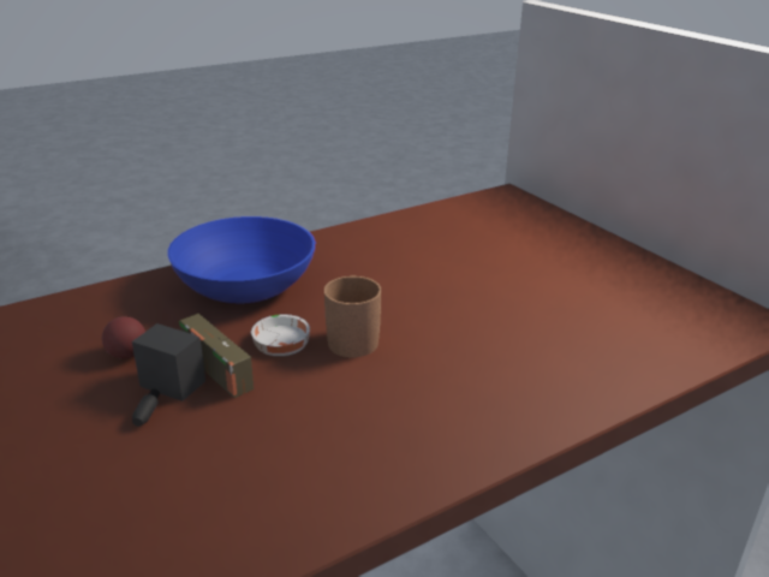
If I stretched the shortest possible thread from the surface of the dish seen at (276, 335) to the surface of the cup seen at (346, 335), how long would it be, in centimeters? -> about 1.8 cm
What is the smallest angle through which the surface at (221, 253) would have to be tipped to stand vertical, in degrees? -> about 44°
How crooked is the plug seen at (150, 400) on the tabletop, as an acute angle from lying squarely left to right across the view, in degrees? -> about 85°
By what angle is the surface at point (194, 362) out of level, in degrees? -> about 90°
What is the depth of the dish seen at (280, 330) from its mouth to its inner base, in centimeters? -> about 1.1 cm
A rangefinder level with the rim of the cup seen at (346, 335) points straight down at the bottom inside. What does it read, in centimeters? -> about 5.7 cm
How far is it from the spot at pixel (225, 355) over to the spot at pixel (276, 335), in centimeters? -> about 10.2 cm
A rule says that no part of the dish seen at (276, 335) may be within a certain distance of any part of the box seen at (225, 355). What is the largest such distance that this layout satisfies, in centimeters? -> about 3.7 cm
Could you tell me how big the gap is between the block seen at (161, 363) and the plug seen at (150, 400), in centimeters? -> about 0.6 cm
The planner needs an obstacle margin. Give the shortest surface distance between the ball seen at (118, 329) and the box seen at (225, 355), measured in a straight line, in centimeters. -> about 3.6 cm
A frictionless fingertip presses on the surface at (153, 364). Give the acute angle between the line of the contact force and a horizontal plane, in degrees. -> about 0°
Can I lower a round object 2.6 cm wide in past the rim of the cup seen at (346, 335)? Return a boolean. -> true
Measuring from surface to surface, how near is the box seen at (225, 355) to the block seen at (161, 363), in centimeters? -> about 0.7 cm
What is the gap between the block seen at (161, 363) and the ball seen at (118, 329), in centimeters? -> about 2.7 cm
